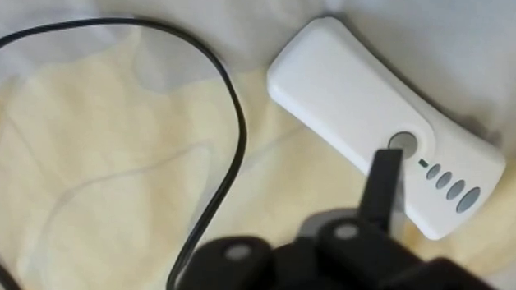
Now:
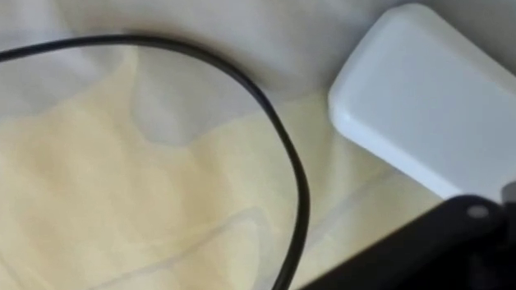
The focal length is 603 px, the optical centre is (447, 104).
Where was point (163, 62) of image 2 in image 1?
[157, 38]
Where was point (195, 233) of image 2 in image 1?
[166, 152]
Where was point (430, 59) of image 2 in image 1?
[336, 59]
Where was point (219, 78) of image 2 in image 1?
[194, 52]
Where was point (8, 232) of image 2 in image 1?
[39, 137]
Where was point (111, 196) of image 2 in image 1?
[112, 121]
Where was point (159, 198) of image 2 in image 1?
[144, 126]
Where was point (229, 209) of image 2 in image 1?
[191, 139]
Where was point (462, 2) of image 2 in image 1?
[364, 21]
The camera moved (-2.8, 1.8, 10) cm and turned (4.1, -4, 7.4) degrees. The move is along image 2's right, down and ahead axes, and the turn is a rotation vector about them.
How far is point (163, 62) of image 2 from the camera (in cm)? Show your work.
Match in image 1: (157, 38)
Lens distortion: small
Without the rotation = (157, 38) rotated by (-4.1, 4, -7.4) degrees = (205, 117)
Shift in y = 117 - 62 = 55 px
Pixels from centre = 117 - 104 = 13 px
Depth = (focal length · move down - pixels from centre · move ahead) / shift = (603 · 1.8 - 13 · 10) / 55 = (1085.4 - 130) / 55 = 955.4 / 55 = 17.4 cm
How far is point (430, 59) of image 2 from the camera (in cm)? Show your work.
Match in image 1: (336, 59)
Lens distortion: small
Without the rotation = (336, 59) rotated by (-4.1, 4, -7.4) degrees = (377, 114)
Shift in y = 114 - 59 = 55 px
Pixels from centre = 114 - 104 = 10 px
Depth = (focal length · move down - pixels from centre · move ahead) / shift = (603 · 1.8 - 10 · 10) / 55 = (1085.4 - 100) / 55 = 985.4 / 55 = 17.9 cm
